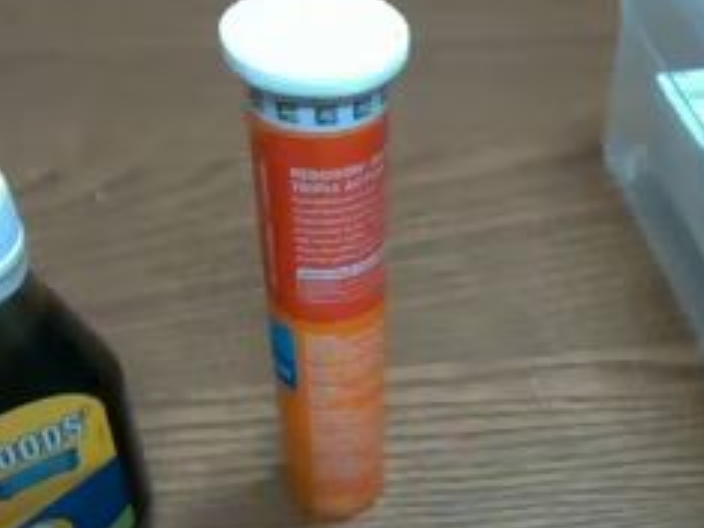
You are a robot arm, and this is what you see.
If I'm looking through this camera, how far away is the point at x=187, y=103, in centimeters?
42.1 cm.
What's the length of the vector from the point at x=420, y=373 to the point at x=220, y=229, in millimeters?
98 mm.
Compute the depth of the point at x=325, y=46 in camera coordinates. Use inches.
7.1 in.
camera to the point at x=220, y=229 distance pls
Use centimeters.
35.9 cm.
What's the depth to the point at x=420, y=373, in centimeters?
30.3 cm.
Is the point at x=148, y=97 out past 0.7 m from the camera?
No.
